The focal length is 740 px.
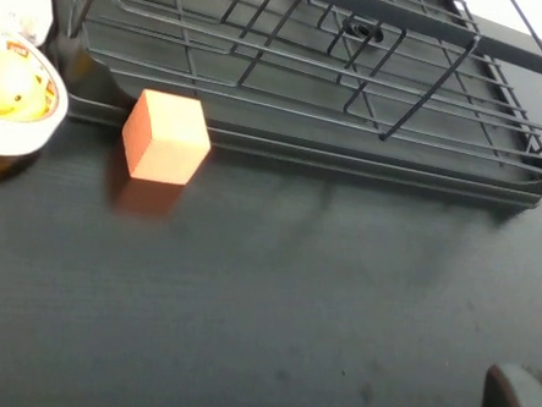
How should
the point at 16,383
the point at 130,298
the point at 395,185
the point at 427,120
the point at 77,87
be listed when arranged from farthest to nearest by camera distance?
the point at 427,120 > the point at 395,185 > the point at 77,87 > the point at 130,298 > the point at 16,383

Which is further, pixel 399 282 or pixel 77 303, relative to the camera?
pixel 399 282

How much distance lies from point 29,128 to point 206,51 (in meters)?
0.170

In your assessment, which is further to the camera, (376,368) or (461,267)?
(461,267)

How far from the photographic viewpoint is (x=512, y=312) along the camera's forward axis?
542 mm

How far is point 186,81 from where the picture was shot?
0.468 m

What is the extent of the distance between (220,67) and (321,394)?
0.232 metres

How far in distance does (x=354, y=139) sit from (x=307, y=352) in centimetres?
19.2

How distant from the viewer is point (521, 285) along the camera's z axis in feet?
1.869

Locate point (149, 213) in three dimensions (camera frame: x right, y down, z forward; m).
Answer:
(-0.068, 0.005, 0.415)

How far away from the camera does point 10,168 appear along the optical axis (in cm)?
38.3

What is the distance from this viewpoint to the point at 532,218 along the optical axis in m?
0.642

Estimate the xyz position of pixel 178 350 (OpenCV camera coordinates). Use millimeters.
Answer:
(-47, 74, 368)

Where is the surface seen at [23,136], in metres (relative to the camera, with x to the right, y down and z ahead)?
(-0.123, -0.034, 0.371)

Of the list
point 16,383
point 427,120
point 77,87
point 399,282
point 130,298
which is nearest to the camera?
point 16,383

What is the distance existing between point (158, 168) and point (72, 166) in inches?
1.87

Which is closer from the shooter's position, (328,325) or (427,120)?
(328,325)

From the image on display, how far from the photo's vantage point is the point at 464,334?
1.629ft

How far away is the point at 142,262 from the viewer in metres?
0.391

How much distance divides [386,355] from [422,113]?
26.9 centimetres

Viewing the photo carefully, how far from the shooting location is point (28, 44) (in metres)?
0.419

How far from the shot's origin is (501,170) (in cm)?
65.4

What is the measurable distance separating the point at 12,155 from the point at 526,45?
62.0 centimetres
